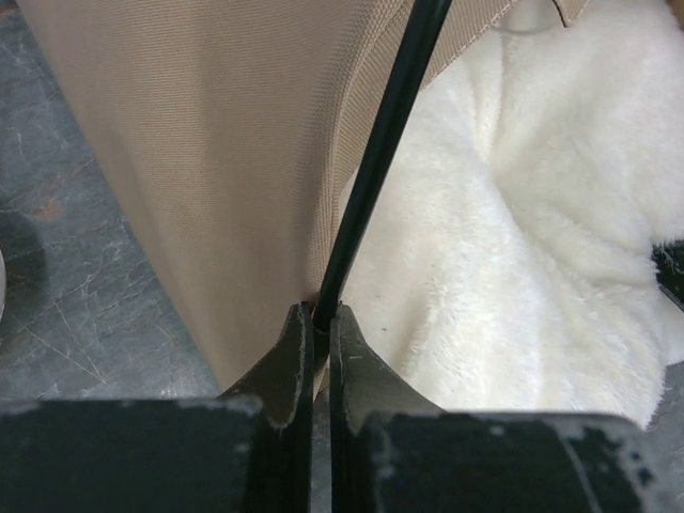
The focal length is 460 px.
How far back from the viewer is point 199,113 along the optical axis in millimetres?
157

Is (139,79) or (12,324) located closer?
(139,79)

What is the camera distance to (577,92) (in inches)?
9.84

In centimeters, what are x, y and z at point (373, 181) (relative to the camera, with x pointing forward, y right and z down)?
(10.5, 0.7, -1.7)

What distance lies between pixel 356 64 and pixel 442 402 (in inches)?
5.44

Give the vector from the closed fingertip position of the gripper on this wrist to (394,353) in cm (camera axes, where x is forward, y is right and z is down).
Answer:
(4.2, 2.7, 2.1)

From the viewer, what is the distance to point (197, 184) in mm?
169

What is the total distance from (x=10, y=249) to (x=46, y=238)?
0.074 feet

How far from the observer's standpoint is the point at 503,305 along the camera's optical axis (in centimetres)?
19.9

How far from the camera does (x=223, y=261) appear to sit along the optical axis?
17.7 centimetres

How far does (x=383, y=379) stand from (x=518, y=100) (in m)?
0.22

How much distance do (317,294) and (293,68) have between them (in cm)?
6.4

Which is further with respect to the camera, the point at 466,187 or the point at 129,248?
the point at 129,248

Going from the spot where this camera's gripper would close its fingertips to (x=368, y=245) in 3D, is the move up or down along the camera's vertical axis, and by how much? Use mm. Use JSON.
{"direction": "up", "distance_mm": 24}

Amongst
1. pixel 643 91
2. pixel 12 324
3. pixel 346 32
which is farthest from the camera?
pixel 12 324

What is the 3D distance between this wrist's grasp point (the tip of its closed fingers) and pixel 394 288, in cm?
5.0

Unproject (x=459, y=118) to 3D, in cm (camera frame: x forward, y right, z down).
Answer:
(23.4, 5.9, -7.0)

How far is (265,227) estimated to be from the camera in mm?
152

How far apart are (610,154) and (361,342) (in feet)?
0.69

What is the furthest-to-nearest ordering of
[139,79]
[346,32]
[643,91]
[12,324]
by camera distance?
[12,324]
[643,91]
[139,79]
[346,32]

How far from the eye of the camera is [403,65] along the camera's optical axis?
91mm

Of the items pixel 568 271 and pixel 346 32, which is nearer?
pixel 346 32

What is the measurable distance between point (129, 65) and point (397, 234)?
0.393 feet

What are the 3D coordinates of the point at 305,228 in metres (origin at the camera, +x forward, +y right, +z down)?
(0.135, -0.011, -0.008)

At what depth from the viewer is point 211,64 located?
0.15m

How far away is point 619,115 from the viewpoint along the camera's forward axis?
0.24 meters

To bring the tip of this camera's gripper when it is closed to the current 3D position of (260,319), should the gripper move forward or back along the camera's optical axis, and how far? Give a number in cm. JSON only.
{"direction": "forward", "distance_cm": 2.2}
